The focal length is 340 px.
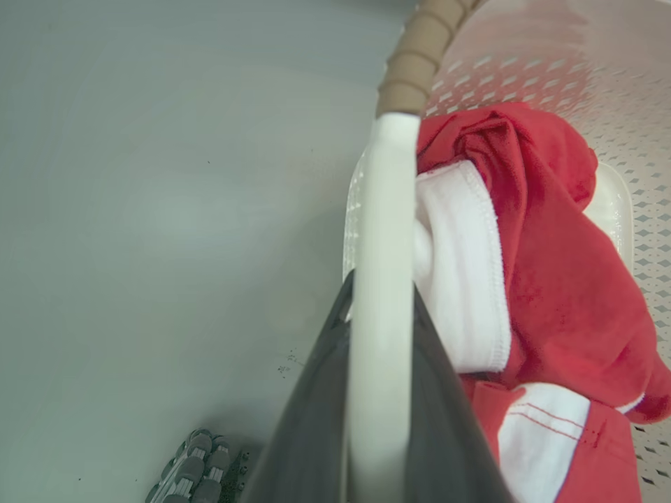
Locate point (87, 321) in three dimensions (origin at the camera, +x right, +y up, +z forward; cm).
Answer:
(-24.2, -6.9, 35.2)

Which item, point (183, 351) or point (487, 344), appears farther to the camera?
point (183, 351)

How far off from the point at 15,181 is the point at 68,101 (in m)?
0.092

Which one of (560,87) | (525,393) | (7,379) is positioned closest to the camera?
(525,393)

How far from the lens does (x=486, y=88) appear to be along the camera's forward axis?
14.6cm

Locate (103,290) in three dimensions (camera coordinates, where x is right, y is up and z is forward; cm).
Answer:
(-22.7, -3.9, 35.6)

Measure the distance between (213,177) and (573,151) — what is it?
0.337 meters

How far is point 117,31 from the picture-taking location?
1.196ft

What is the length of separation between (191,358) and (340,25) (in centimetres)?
40.4

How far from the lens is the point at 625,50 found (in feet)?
0.429

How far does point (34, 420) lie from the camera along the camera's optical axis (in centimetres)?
34.1

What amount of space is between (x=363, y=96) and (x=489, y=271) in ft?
1.147

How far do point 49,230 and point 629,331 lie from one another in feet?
1.479

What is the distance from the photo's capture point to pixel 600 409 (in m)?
0.111

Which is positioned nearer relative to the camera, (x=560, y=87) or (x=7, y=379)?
(x=560, y=87)

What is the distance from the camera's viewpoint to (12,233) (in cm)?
34.4

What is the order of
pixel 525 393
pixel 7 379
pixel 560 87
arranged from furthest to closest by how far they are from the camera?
1. pixel 7 379
2. pixel 560 87
3. pixel 525 393

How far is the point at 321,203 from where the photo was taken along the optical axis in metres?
0.406

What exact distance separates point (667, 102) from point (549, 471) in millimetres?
195

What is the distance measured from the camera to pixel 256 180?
38.9 centimetres

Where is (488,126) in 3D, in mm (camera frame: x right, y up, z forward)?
(56, 46, 119)

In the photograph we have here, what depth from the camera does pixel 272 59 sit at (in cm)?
39.0

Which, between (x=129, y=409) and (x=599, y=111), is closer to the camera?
(x=599, y=111)
